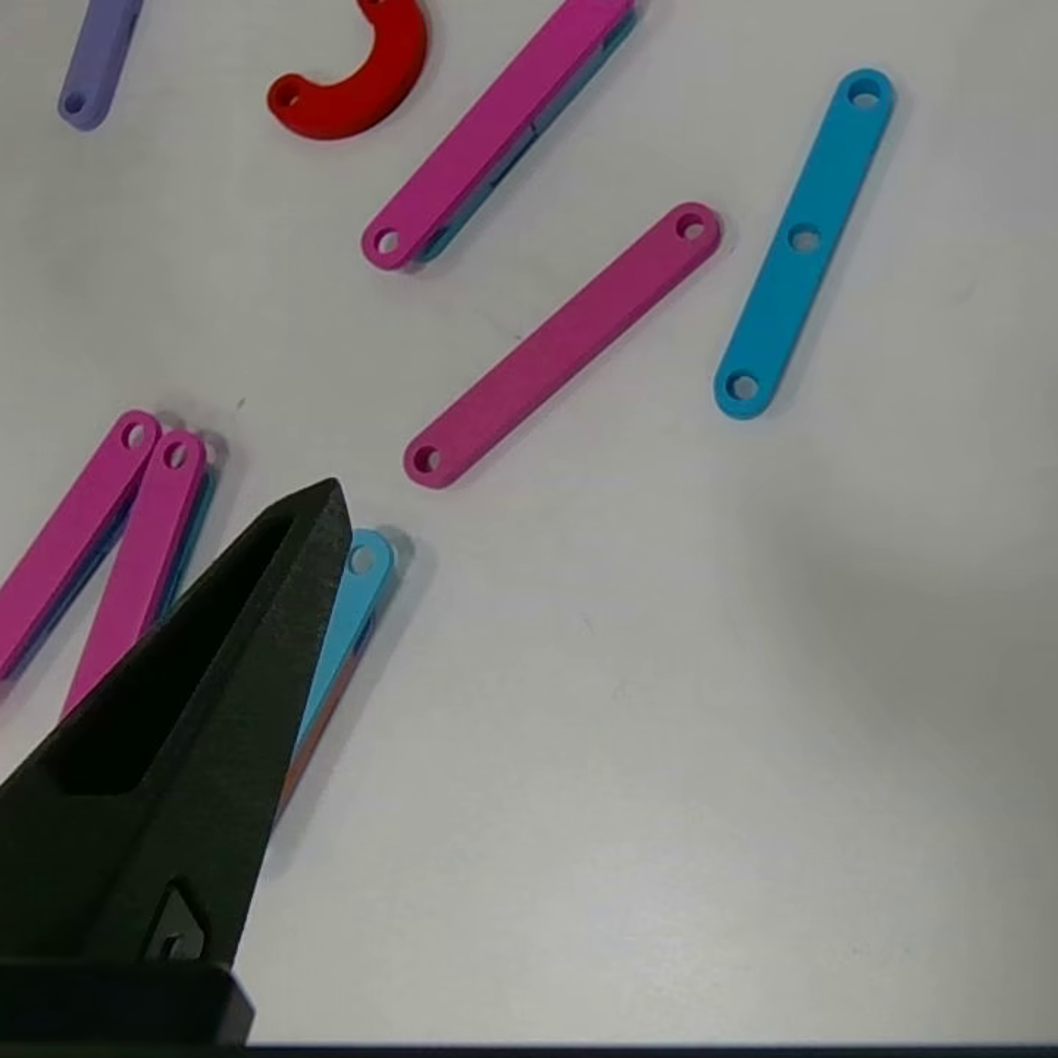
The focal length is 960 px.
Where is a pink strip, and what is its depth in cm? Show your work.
Position in the image: (657, 262)
Edges: (413, 478), (713, 212)
Size in pixels = √((713 − 413)² + (478 − 212)²) = 401 px
Physical size ≈ 12.8 cm
Depth = focal length × physical size / size in pixels = 960 × 12.8 / 401 = 30.6 cm
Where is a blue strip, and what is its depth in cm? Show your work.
Position in the image: (748, 376)
Edges: (731, 417), (878, 70)
Size in pixels = √((878 − 731)² + (417 − 70)²) = 377 px
Physical size ≈ 11.9 cm
Depth = focal length × physical size / size in pixels = 960 × 11.9 / 377 = 30.3 cm
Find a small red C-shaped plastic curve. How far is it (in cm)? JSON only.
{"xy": [324, 112], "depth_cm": 34.4}
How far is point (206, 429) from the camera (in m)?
0.339
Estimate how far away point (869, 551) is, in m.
0.277
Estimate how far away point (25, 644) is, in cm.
33.1
